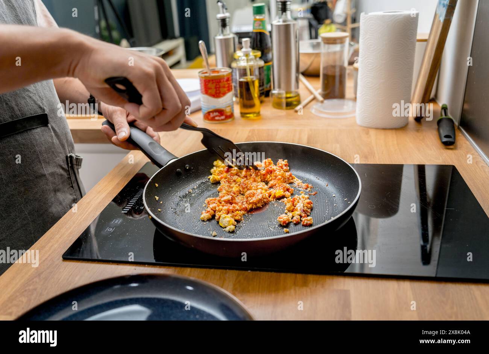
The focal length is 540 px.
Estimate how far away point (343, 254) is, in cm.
65.4
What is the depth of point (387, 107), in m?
0.990
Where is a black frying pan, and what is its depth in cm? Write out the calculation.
Location: (254, 223)
Endpoints: (143, 196), (356, 198)
Size in pixels = √((356 - 143)² + (198 - 196)²) = 213 px
Actual size ≈ 30.3 cm
Distance from the camera = focal length × actual size / size in pixels = 540 × 30.3 / 213 = 76.8 cm
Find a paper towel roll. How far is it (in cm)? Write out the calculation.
Location: (386, 68)
Endpoints: (379, 127), (391, 11)
Size in pixels = √((391 - 379)² + (127 - 11)²) = 117 px
Actual size ≈ 21.0 cm
Distance from the camera = focal length × actual size / size in pixels = 540 × 21.0 / 117 = 96.9 cm
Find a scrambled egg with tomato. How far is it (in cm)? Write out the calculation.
Location: (256, 194)
Endpoints: (208, 197), (309, 190)
Size in pixels = √((309 - 208)² + (197 - 190)²) = 101 px
Actual size ≈ 14.6 cm
Distance from the camera = focal length × actual size / size in pixels = 540 × 14.6 / 101 = 78.1 cm
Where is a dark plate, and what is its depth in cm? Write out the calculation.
Location: (143, 301)
Endpoints: (19, 317), (236, 300)
Size in pixels = √((236 - 19)² + (317 - 300)²) = 218 px
Actual size ≈ 23.2 cm
Distance from the camera = focal length × actual size / size in pixels = 540 × 23.2 / 218 = 57.5 cm
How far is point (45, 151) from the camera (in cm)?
85.8
